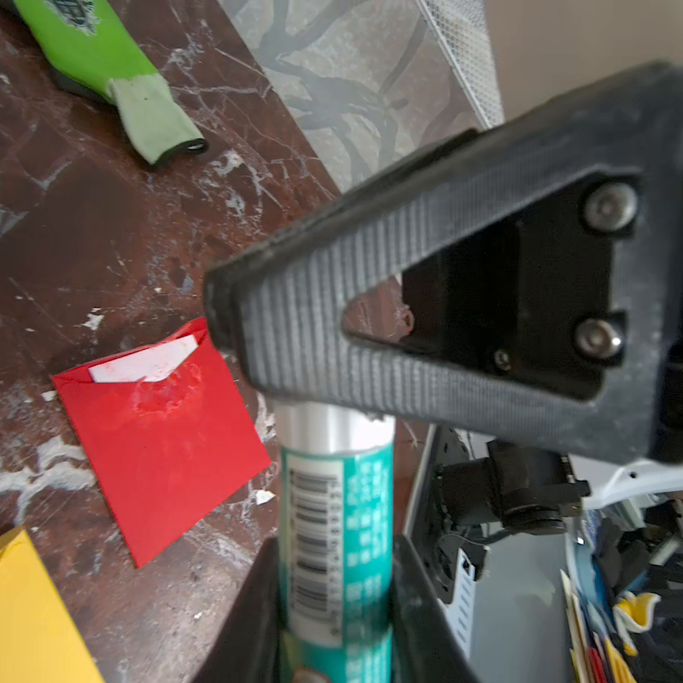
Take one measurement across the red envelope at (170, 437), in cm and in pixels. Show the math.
True span ≈ 10.6 cm
Endpoints: (95, 472), (244, 404)
Apparent span = √((244 − 95)² + (472 − 404)²) = 164 px
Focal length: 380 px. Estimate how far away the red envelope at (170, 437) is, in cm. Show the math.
Distance from the camera = focal length × true span ÷ apparent span = 380 × 10.6 ÷ 164 = 24.6 cm
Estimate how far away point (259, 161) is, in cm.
43.7
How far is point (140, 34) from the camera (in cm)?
36.5
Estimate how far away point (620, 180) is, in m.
0.062
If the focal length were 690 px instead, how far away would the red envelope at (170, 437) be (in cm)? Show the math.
Distance from the camera = focal length × true span ÷ apparent span = 690 × 10.6 ÷ 164 = 44.6 cm
